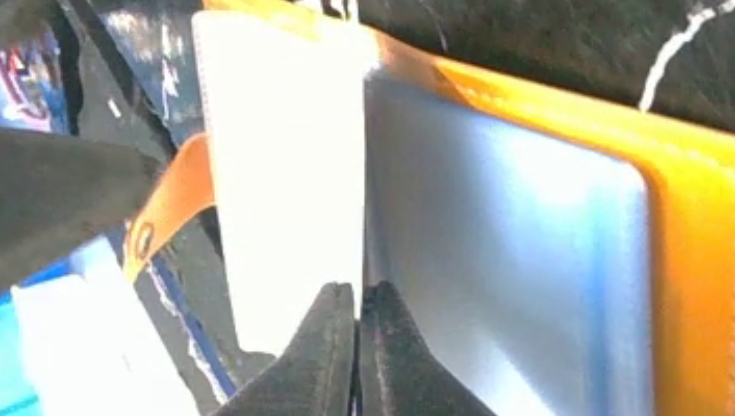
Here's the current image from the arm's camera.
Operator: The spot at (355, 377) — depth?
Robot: 10.3 centimetres
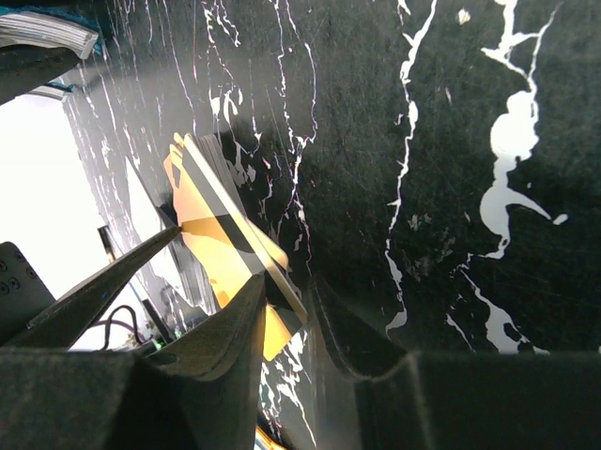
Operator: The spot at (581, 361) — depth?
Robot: 3.4 centimetres
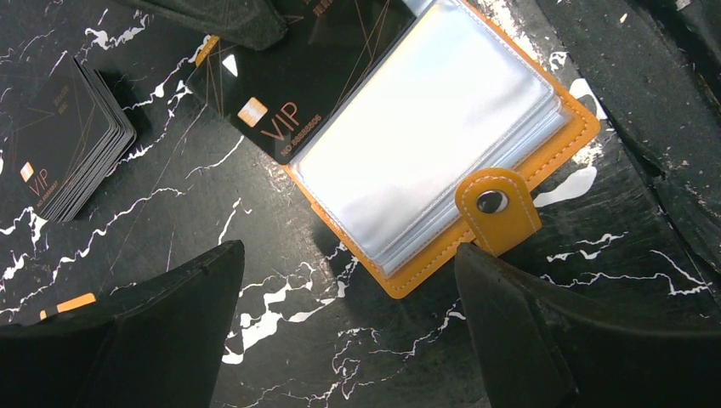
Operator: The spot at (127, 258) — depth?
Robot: 22.3 centimetres
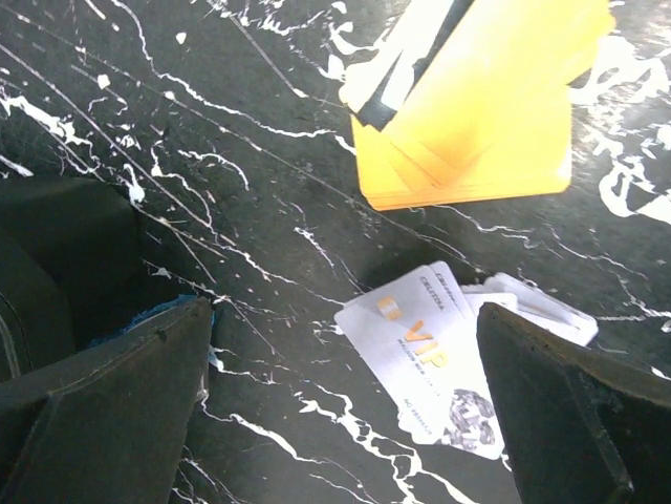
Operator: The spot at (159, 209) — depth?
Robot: 24.6 centimetres
